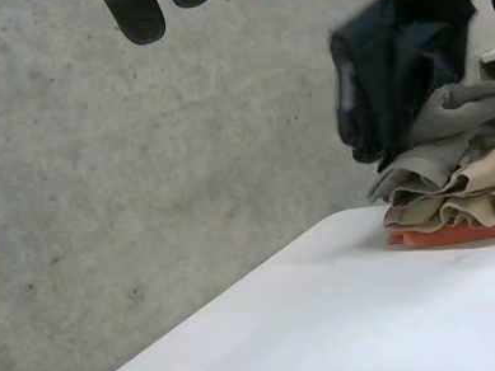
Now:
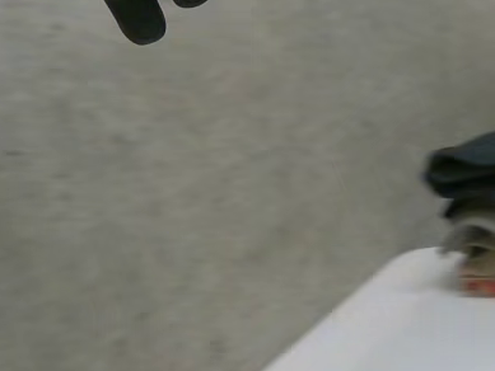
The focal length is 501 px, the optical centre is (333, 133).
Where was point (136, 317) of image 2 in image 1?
[48, 260]
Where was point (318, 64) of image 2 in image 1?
[258, 18]
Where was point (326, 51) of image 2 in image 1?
[267, 6]
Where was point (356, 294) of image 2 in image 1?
[285, 250]
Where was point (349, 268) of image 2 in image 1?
[278, 225]
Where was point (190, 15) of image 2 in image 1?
out of view
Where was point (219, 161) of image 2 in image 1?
[147, 108]
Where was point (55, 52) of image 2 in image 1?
out of view
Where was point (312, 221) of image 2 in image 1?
[243, 176]
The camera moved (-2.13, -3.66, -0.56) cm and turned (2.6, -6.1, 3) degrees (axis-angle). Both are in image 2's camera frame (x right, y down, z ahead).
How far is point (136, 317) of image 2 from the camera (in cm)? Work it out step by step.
Match in image 1: (48, 260)
Lens distortion: small
With the camera's turn undone = (48, 260) rotated by (-2.6, 6.1, -3) degrees = (119, 290)
Shift in y = 290 − 317 = -27 px
Pixels from centre = 290 − 133 = 157 px
Depth = (focal length × move down − pixels from centre × move ahead) / shift = (501 × (-3.66) − 157 × (-0.56)) / (-27) = (-1833.66 − (-87.92)) / (-27) = -1745.74 / (-27) = 64.7 cm
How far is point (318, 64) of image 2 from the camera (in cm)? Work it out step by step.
Match in image 1: (258, 18)
Lens distortion: small
With the camera's turn undone = (258, 18) rotated by (-2.6, 6.1, -3) degrees = (307, 45)
Shift in y = 45 − 64 = -19 px
Pixels from centre = 45 − 133 = -88 px
Depth = (focal length × move down − pixels from centre × move ahead) / shift = (501 × (-3.66) − (-88) × (-0.56)) / (-19) = (-1833.66 − 49.28) / (-19) = -1882.94 / (-19) = 99.1 cm
